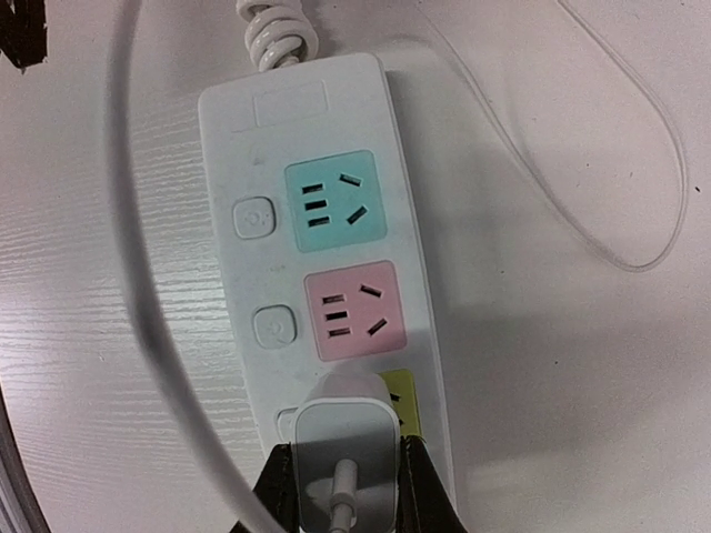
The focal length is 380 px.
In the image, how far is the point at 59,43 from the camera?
156 mm

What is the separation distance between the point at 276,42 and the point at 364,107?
0.196 ft

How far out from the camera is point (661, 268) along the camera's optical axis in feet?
0.473

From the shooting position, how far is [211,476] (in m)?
0.163

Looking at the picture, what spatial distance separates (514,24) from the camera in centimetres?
14.2

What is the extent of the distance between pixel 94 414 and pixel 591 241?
263 millimetres

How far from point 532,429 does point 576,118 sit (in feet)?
0.473

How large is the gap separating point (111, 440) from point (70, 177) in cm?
14.2

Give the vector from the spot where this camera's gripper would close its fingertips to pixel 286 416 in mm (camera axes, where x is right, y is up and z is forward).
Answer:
(-21, 0, 32)

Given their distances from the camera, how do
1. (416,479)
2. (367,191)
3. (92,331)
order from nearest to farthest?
(416,479) < (367,191) < (92,331)

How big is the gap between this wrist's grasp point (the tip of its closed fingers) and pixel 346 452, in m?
0.011

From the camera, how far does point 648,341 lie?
0.481 feet

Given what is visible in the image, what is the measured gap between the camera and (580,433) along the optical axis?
0.497ft

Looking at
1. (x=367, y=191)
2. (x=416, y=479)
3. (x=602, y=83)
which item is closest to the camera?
(x=416, y=479)

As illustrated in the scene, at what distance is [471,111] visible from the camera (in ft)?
0.480

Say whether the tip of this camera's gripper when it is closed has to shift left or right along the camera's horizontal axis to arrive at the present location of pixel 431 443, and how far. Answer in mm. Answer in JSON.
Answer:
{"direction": "right", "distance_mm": 31}

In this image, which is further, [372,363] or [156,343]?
[156,343]

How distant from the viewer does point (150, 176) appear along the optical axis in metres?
0.156

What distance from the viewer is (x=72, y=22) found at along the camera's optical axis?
154 millimetres

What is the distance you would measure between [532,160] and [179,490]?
23.5 centimetres

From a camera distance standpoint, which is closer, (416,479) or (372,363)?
(416,479)

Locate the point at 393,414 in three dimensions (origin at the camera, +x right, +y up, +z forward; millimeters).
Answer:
(11, -35, 85)

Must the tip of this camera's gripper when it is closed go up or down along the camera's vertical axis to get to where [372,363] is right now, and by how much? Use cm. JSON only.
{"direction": "up", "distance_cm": 2.0}

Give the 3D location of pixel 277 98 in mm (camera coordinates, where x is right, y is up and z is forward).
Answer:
(-24, 58, 120)

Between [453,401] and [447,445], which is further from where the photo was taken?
[453,401]

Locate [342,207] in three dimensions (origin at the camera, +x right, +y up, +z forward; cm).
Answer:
(-0.2, 1.9, 12.1)

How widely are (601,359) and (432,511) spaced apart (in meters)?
0.134
